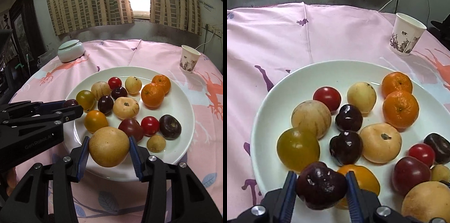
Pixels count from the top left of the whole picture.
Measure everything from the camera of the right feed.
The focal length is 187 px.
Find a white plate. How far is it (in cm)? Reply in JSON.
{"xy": [287, 81], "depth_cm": 21.5}
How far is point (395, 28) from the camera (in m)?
0.33
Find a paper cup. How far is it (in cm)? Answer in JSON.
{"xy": [407, 33], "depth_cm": 31.9}
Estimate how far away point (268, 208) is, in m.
0.08
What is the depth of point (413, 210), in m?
0.11
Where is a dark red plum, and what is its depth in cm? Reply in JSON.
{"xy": [321, 185], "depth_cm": 10.7}
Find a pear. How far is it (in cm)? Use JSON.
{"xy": [429, 203], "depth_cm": 10.3}
